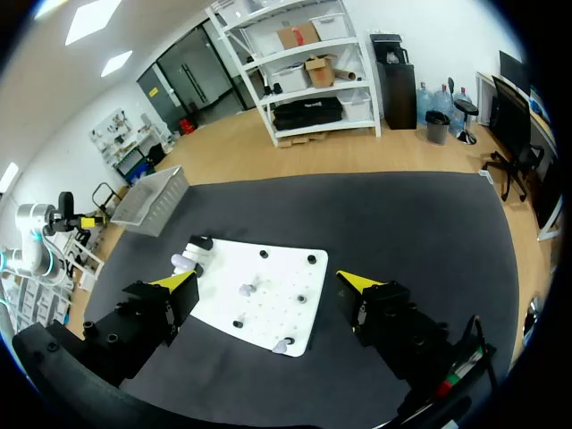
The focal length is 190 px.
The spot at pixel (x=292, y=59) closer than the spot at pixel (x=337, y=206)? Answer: no
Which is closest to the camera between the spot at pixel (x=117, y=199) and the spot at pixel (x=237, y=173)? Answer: spot at pixel (x=237, y=173)
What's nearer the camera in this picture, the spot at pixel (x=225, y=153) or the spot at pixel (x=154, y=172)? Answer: spot at pixel (x=225, y=153)
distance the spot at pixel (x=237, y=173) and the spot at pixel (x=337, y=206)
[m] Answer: 1.80
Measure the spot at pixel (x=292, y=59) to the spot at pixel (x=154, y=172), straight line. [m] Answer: 3.32
